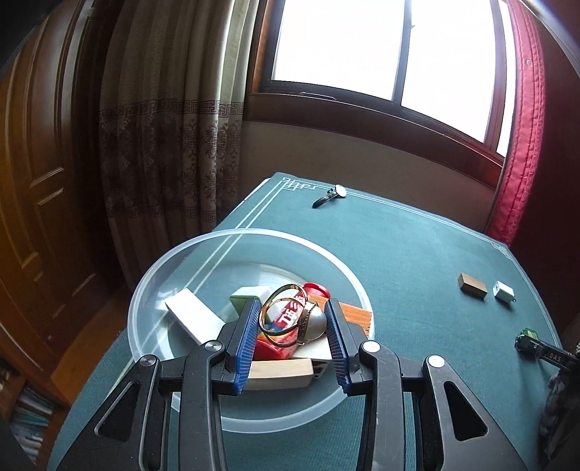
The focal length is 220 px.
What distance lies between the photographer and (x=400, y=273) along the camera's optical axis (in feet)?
0.958

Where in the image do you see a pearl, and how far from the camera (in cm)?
(315, 323), 10.7 cm

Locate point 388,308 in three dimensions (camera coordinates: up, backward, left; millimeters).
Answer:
(-75, -236, -117)

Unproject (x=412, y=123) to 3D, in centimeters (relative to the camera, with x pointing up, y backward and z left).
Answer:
(42.1, -60.0, -42.4)

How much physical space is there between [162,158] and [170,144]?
59 mm

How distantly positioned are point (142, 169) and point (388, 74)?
0.985 meters

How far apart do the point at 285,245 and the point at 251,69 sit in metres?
0.728

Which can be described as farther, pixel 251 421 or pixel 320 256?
pixel 320 256

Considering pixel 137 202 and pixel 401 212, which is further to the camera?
pixel 137 202

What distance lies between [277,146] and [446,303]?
2.362 feet

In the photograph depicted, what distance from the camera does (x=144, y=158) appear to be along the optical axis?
619 mm

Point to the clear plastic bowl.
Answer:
[218,244]

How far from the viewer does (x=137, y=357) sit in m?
0.121

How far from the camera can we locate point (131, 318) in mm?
146

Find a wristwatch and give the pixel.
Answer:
[331,194]

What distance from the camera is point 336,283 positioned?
23.7 centimetres

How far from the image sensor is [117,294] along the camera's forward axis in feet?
3.074

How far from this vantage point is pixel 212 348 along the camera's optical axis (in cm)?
7.5

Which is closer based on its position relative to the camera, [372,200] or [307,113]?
[372,200]

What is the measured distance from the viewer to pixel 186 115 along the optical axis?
0.587 meters
